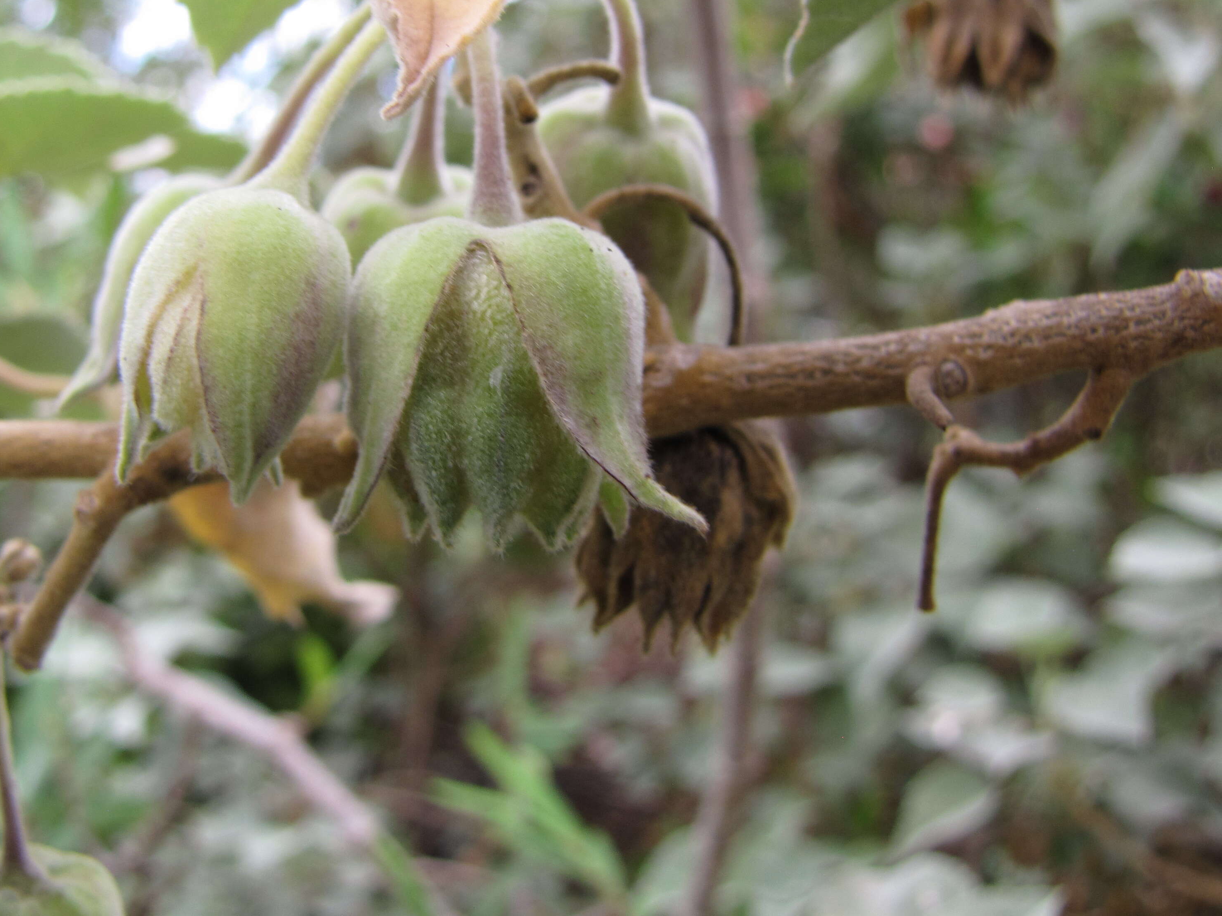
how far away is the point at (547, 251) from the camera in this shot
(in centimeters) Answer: 9.8
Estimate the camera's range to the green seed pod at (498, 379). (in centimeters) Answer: 9.7
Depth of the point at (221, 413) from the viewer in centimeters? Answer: 9.6
